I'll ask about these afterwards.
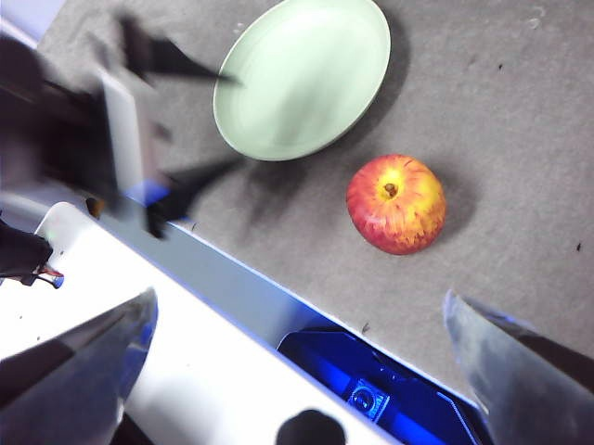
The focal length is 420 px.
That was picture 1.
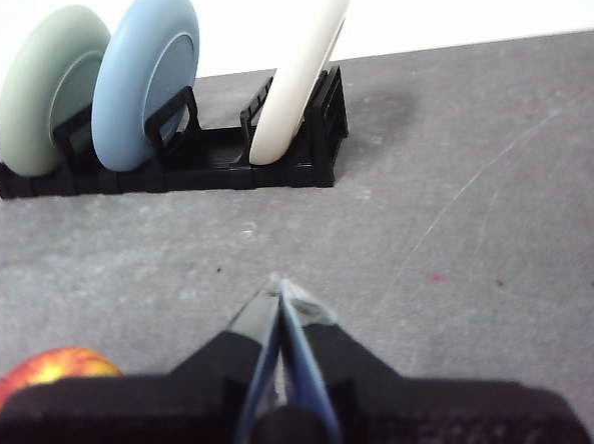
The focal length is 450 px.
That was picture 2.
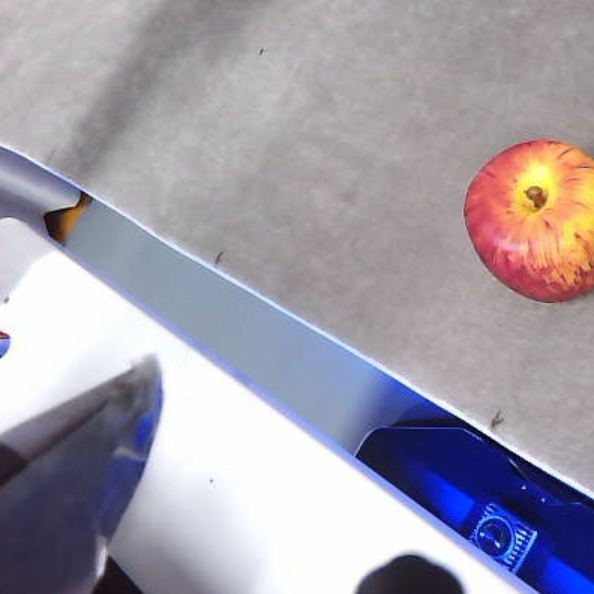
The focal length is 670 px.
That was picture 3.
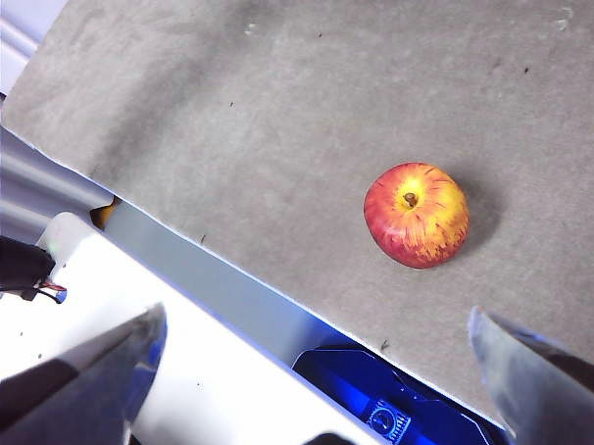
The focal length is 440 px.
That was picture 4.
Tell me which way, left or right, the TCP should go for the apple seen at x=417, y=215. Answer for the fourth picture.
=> right
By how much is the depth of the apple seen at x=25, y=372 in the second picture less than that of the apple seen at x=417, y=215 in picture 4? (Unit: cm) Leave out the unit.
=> 7.5
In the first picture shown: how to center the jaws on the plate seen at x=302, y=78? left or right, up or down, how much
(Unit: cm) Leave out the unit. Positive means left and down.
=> (+0.2, -5.3)
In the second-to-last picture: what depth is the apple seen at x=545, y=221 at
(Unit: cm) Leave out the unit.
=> 29.0
